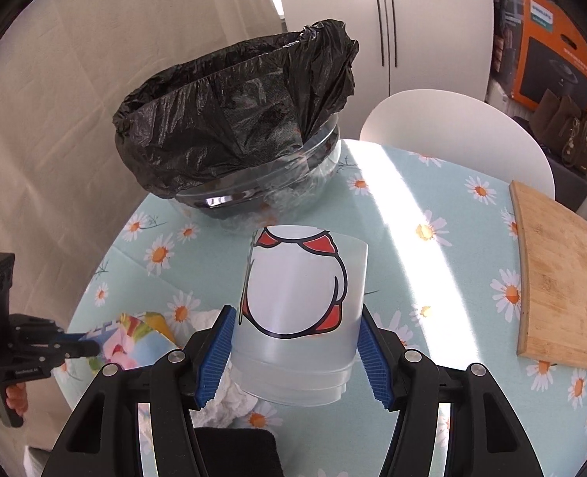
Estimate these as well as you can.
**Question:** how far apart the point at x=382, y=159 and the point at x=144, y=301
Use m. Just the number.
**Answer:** 0.379

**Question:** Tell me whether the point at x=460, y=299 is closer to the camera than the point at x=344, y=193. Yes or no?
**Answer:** yes

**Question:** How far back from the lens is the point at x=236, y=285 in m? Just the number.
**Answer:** 0.248

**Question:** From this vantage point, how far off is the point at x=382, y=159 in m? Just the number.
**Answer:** 0.319

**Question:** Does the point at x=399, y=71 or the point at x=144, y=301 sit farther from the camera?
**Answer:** point at x=399, y=71

